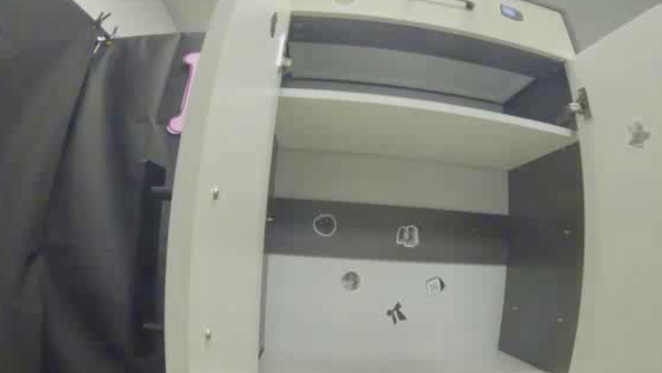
Camera distance of the shoe cabinet seen at <403, 166>? Roughly is fine. Spell it out.
Eighty centimetres.
What's the depth to pixel <93, 167>? Roughly is fine. Spell it out.
Eighty-six centimetres.
What's the distance between pixel <174, 327> and the shoe cabinet seen at <403, 166>? Roughly is fine. Spell it out.
Sixty-seven centimetres.
Now find how far pixel <354, 330> is from pixel <280, 355>. Roughly is fine. Spell it out.
Eighteen centimetres.
I want the one farther from the camera, pixel <429, 184> or pixel <280, 355>.
Pixel <429, 184>.
